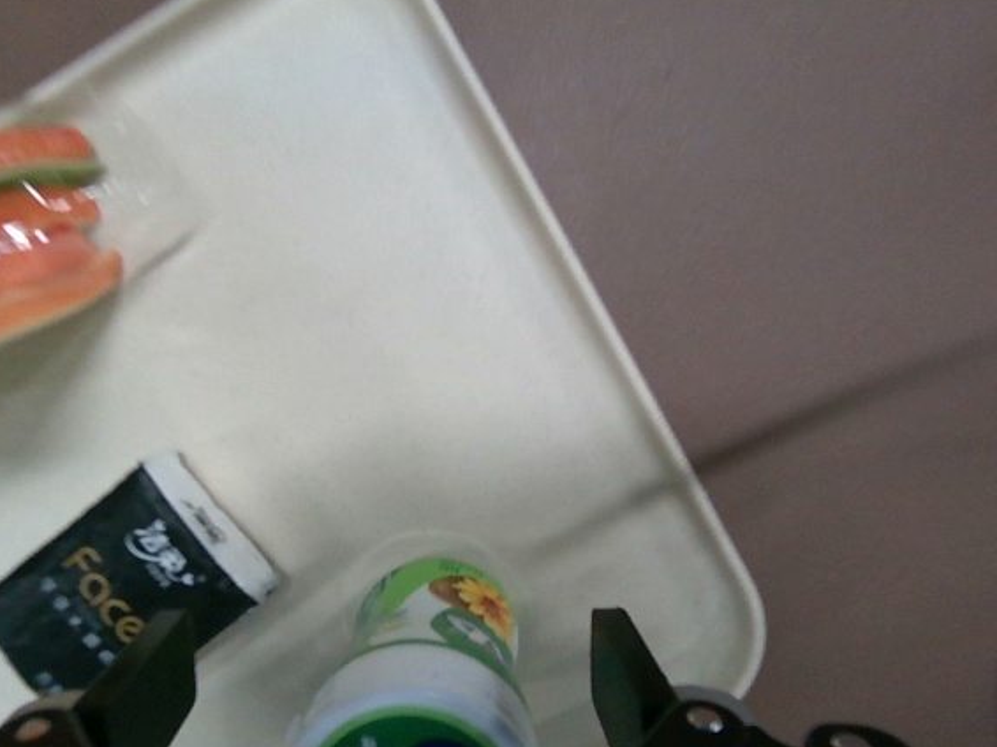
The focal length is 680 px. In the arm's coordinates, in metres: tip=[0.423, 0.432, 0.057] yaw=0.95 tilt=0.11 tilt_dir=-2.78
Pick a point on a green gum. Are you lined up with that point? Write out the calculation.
Green gum: pixel (434, 684)
Going straight down, the gripper lands at: (398, 616)
Gap right in the picture ≈ 0.010 m
Gap up in the picture ≈ -0.006 m
Picture right, in the arm's axes = (cos(yaw), sin(yaw)) = (cos(0.95), sin(0.95)) = (0.582, 0.813)
Picture up, in the arm's axes = (-sin(yaw), cos(yaw)) = (-0.813, 0.582)
Move = gap right × picture right + gap up × picture up = 0.010 × (0.582, 0.813) + (-0.006) × (-0.813, 0.582) = (0.011, 0.005) m
Goal = tip + move = (0.423, 0.432) + (0.011, 0.005) = (0.434, 0.437) m
Distance to move = √(0.011² + 0.005²) = 0.012 m
Lined up (within 0.02 m)? 0.012 < 0.02, so yes
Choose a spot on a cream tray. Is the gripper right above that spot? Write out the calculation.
Cream tray: pixel (398, 226)
Going straight down, the gripper lands at: (398, 616)
Gap right in the picture ≈ -0.006 m
Gap up in the picture ≈ 0.098 m
Picture right, in the arm's axes = (cos(yaw), sin(yaw)) = (cos(0.95), sin(0.95)) = (0.582, 0.813)
Picture up, in the arm's axes = (-sin(yaw), cos(yaw)) = (-0.813, 0.582)
Move = gap right × picture right + gap up × picture up = -0.006 × (0.582, 0.813) + 0.098 × (-0.813, 0.582) = (-0.083, 0.052) m
Goal = tip + move = (0.423, 0.432) + (-0.083, 0.052) = (0.340, 0.484) m
Distance to move = √((-0.083)² + 0.052²) = 0.098 m
Lined up (within 0.02 m)? 0.098 ≥ 0.02, so no
